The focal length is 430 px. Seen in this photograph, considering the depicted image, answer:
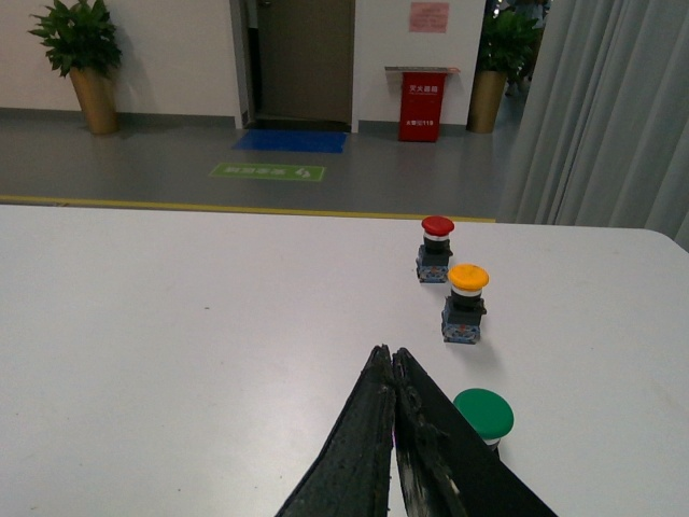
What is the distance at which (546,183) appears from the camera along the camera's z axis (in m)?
1.59

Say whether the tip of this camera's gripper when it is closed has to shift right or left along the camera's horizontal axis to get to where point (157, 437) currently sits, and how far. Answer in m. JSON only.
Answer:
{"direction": "left", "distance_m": 0.155}

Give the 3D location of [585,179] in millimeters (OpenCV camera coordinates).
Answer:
(767, -270, 1363)

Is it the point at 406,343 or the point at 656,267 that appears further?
the point at 656,267

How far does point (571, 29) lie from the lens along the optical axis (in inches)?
54.35

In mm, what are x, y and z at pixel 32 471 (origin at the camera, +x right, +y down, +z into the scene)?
(-228, 151, 309)

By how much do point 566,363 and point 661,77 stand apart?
1.04 metres

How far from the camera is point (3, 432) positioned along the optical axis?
335mm

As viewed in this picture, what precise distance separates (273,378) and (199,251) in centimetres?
26.0

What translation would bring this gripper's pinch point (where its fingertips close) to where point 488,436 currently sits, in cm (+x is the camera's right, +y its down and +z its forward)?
(7.7, 8.1, 15.3)

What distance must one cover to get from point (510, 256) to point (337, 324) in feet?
0.90

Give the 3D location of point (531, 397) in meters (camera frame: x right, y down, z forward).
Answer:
(0.163, 0.118, 0.375)

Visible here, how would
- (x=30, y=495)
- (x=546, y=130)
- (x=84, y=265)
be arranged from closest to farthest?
1. (x=30, y=495)
2. (x=84, y=265)
3. (x=546, y=130)

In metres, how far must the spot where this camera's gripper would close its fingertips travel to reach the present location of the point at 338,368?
0.31

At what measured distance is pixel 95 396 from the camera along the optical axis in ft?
1.20

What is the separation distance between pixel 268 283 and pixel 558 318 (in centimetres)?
33.2

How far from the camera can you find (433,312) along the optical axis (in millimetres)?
473

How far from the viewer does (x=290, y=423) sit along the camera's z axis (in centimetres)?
34.7

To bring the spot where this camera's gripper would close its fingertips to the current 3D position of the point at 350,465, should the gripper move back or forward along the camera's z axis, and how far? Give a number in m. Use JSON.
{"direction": "back", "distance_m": 0.037}

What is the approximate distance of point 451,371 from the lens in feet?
1.31

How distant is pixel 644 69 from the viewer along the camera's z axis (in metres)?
1.10

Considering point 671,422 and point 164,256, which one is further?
point 164,256

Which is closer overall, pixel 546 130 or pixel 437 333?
pixel 437 333

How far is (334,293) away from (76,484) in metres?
0.29

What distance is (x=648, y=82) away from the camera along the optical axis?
1097 millimetres

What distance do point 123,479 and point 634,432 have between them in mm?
398

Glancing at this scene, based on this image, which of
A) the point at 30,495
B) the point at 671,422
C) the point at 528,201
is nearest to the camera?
the point at 30,495
